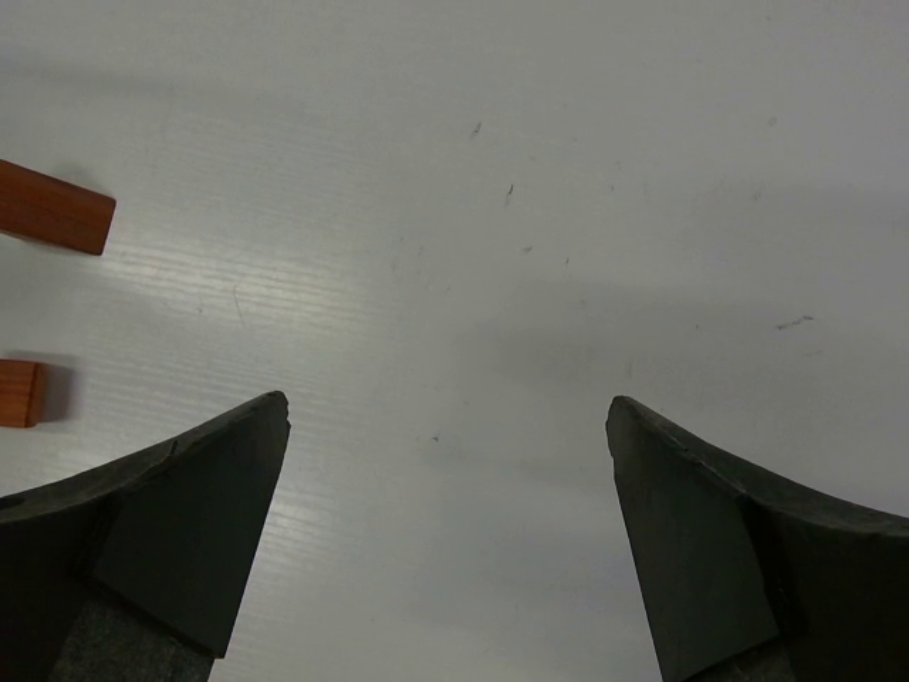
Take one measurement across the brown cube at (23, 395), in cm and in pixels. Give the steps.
True size ≈ 2.9 cm
Endpoints: (23, 361), (23, 426)
Apparent size = 426 - 361 = 65 px
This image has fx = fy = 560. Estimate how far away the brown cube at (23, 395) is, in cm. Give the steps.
Depth = focal length * true size / apparent size = 560 * 2.9 / 65 = 25.0 cm
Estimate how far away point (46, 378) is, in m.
0.264
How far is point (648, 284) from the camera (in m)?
0.267
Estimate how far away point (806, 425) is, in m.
0.260
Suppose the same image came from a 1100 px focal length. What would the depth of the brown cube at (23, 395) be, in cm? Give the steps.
Depth = focal length * true size / apparent size = 1100 * 2.9 / 65 = 49.1 cm
